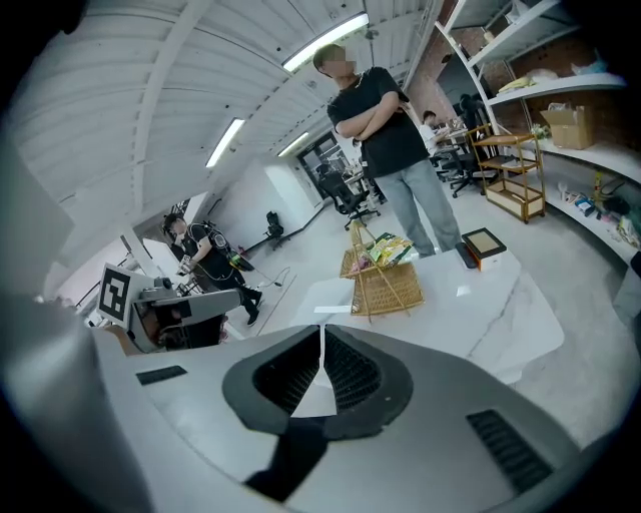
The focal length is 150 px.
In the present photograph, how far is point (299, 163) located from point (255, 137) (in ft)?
10.244

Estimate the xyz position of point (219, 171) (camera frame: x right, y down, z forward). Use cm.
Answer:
(-282.5, -218.0, 341.3)

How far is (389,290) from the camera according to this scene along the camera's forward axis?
552 mm

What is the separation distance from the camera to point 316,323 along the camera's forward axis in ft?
2.106

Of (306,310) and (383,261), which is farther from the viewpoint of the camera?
(306,310)

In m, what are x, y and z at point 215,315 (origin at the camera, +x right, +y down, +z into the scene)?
(-0.131, 0.078, 0.155)

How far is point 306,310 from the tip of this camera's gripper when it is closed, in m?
0.699

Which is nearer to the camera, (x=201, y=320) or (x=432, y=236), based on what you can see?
(x=201, y=320)

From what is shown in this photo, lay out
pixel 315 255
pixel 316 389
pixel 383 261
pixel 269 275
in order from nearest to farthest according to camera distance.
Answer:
pixel 383 261, pixel 316 389, pixel 315 255, pixel 269 275

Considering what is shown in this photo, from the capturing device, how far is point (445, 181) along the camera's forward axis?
2090 mm

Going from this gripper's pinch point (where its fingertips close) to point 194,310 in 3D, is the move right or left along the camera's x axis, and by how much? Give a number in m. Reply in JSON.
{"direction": "left", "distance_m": 0.140}

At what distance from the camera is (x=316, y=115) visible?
3478 mm

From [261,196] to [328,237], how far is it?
123.25 inches

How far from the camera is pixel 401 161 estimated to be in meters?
0.658

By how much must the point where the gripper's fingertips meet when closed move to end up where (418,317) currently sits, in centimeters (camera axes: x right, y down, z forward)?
(31.4, 15.9, 31.2)

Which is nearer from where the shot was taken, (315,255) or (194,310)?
(194,310)

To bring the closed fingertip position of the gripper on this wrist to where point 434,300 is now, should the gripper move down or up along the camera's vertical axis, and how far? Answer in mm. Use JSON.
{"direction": "down", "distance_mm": 111}

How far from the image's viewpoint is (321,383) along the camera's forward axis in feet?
1.531

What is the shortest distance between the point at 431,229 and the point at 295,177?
17.298ft

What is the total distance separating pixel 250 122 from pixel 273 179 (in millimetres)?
2059

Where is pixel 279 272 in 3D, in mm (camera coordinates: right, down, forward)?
(-808, 393, 2783)

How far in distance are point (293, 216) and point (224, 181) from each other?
8.626 ft

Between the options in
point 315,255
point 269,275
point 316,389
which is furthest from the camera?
point 269,275

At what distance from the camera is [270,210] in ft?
15.800

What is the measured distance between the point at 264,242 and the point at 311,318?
5.229 metres

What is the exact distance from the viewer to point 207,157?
2.524 m

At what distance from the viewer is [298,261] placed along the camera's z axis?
8.962 ft
